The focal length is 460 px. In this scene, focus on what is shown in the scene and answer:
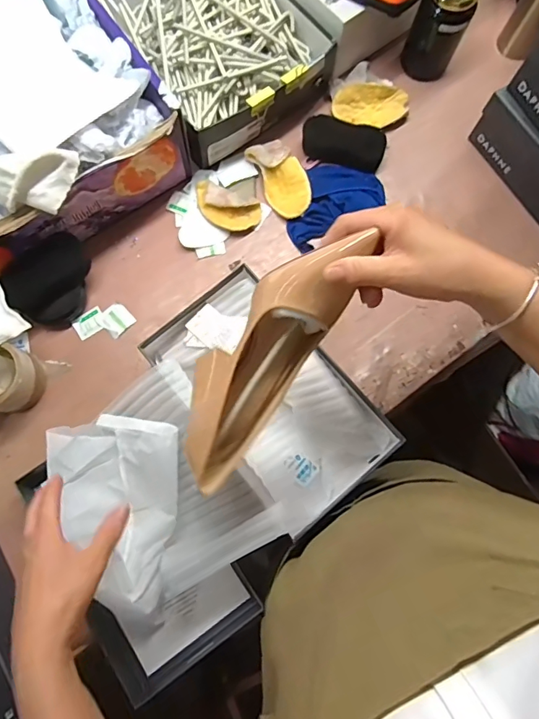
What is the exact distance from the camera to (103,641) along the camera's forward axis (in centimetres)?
55.4

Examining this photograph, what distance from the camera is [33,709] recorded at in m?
0.33

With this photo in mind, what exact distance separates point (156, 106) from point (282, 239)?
0.26 metres

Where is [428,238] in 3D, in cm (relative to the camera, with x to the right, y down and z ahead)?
(11.5, -8.9, 34.4)

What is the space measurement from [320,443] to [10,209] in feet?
1.59

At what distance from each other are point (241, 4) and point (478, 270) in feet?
2.11

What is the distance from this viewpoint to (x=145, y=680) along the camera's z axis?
568 millimetres

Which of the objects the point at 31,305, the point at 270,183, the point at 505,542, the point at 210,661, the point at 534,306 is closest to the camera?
the point at 505,542

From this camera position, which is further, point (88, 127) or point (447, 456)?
point (447, 456)

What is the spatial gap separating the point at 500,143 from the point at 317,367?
444 mm

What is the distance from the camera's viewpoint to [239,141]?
27.22 inches

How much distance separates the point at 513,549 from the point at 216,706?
0.93 meters

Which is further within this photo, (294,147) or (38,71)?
(294,147)

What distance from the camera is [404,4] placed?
640mm

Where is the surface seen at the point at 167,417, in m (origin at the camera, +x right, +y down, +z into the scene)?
(-0.123, 0.067, 0.552)

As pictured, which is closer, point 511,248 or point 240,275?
point 240,275

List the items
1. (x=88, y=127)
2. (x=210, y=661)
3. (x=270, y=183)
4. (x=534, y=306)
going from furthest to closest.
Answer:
(x=210, y=661) > (x=270, y=183) > (x=88, y=127) > (x=534, y=306)

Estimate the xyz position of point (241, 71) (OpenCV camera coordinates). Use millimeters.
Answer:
(-42, -425, 661)

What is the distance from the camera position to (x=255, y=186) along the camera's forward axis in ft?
2.35

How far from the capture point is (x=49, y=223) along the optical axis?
1.966 feet

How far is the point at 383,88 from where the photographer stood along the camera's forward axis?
28.32 inches

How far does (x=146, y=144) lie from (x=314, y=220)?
0.862ft

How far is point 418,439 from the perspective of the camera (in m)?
1.10
